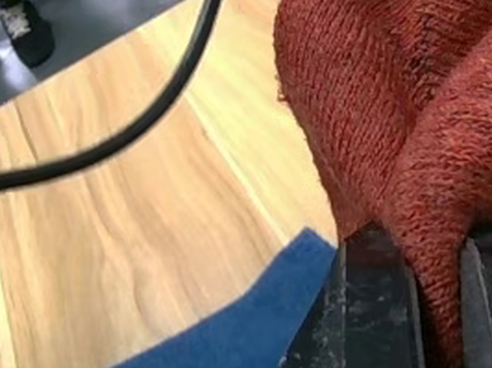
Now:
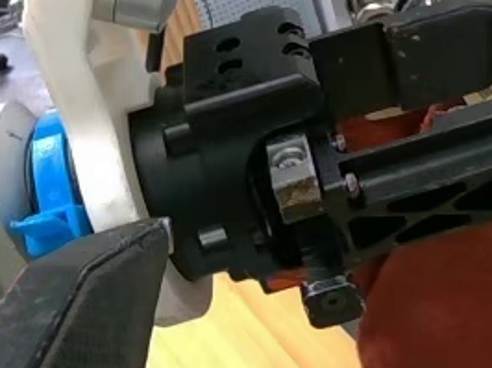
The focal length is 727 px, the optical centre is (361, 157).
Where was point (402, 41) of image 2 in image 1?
out of view
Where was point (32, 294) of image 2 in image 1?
on the gripper
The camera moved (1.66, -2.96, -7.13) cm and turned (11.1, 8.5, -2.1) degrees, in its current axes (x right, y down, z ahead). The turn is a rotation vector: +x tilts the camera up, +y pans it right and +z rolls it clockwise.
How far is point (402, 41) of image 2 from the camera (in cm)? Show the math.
Match in image 1: out of view, so can't triangulate
Depth ≈ 18.7 cm
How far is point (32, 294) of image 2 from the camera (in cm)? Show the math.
Match in image 1: it moves with the camera, so can't triangulate
Depth ≈ 7.5 cm
